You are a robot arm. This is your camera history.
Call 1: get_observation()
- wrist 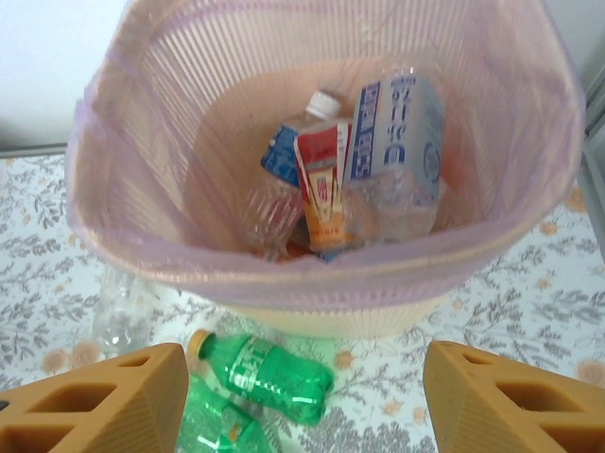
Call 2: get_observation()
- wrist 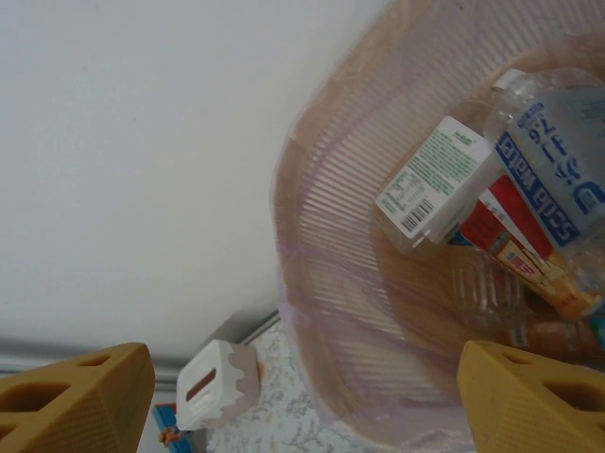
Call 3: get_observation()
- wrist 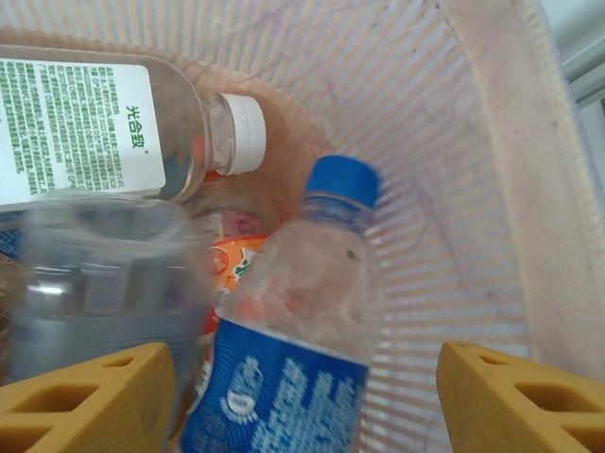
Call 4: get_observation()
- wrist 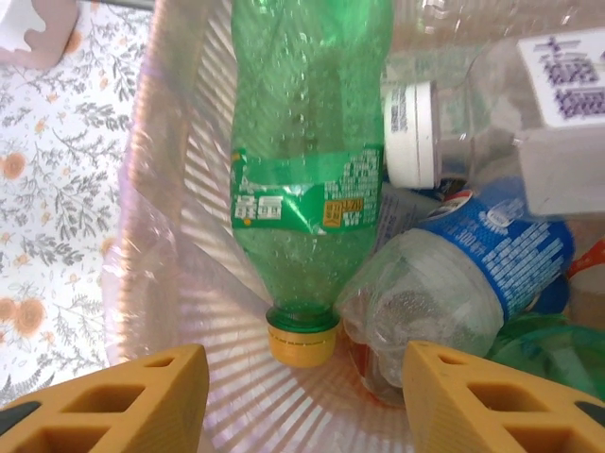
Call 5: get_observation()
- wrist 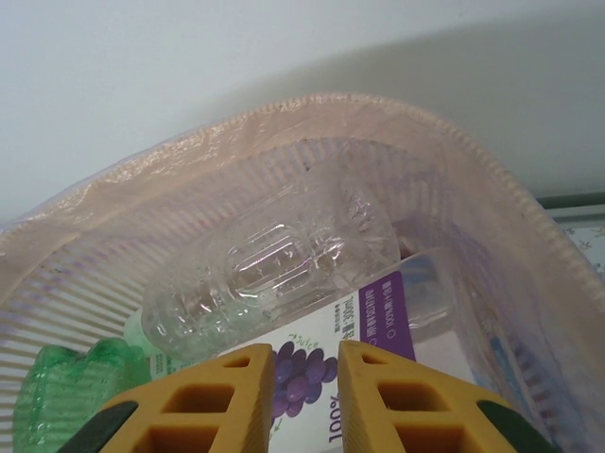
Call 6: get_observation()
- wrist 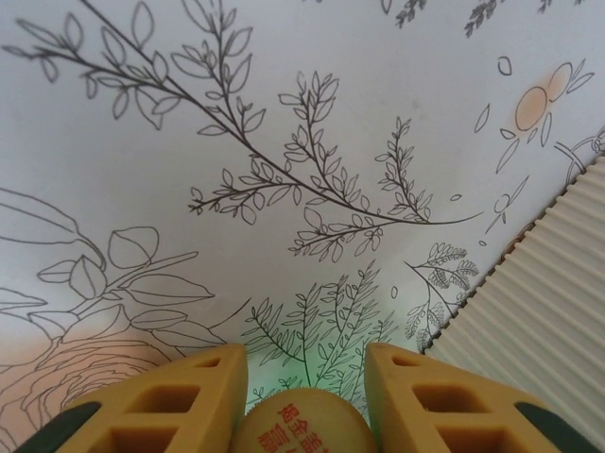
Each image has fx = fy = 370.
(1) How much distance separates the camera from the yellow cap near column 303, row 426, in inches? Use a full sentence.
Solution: From the viewpoint of this photo, the yellow cap near column 303, row 426 is 2.8 in away.
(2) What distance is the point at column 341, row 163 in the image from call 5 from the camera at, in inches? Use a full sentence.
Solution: The depth of the point at column 341, row 163 in the image from call 5 is 6.9 in.
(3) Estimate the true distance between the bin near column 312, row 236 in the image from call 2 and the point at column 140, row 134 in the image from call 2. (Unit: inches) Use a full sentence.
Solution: The actual distance between the bin near column 312, row 236 in the image from call 2 and the point at column 140, row 134 in the image from call 2 is close to 10.9 in.
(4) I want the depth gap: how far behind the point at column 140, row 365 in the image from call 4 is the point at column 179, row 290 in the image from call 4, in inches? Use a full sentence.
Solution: The offset in depth of the point at column 179, row 290 in the image from call 4 relative to the point at column 140, row 365 in the image from call 4 is 1.6 in.
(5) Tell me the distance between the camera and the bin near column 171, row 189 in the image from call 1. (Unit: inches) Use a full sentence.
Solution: From where the picture was taken, the bin near column 171, row 189 in the image from call 1 is about 10.5 in away.
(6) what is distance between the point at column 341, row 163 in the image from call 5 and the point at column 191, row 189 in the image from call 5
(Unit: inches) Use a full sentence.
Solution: As the crow flies, the point at column 341, row 163 in the image from call 5 to the point at column 191, row 189 in the image from call 5 is 3.0 in.
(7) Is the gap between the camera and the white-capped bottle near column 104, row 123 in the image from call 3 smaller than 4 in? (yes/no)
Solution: No.
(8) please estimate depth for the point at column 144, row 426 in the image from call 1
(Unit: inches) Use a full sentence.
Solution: The point at column 144, row 426 in the image from call 1 appears at a camera distance of 2.8 in.
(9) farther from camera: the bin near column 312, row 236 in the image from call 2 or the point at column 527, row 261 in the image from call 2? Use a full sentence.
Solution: Between the bin near column 312, row 236 in the image from call 2 and the point at column 527, row 261 in the image from call 2, the greater distance from the camera belongs to the bin near column 312, row 236 in the image from call 2.
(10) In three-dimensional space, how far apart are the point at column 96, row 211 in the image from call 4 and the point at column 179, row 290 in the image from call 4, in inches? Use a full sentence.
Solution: From the point at column 96, row 211 in the image from call 4 to the point at column 179, row 290 in the image from call 4 it is 17.1 in.
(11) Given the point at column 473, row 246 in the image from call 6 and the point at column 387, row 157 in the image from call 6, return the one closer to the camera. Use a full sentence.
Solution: Measured from the camera, the closer of the point at column 473, row 246 in the image from call 6 and the point at column 387, row 157 in the image from call 6 is the point at column 387, row 157 in the image from call 6.
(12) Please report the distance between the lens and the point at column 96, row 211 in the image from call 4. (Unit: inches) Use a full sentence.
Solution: The point at column 96, row 211 in the image from call 4 lies at roughly 19.0 in from the camera.
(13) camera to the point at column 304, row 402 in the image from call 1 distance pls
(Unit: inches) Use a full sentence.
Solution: The image puts the point at column 304, row 402 in the image from call 1 at a depth of 13.9 in.
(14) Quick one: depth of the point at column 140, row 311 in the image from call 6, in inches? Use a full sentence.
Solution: The camera is separated from the point at column 140, row 311 in the image from call 6 by 3.0 in.
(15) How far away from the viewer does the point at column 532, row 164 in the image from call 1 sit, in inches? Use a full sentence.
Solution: Seen from the camera, the point at column 532, row 164 in the image from call 1 lies at a depth of 6.8 in.
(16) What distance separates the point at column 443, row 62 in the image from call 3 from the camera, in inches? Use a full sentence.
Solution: The camera's distance to the point at column 443, row 62 in the image from call 3 comes out to 4.6 in.
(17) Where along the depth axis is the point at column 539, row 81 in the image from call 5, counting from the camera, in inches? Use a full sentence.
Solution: Relative to the camera, the point at column 539, row 81 in the image from call 5 sits at a depth of 11.3 in.
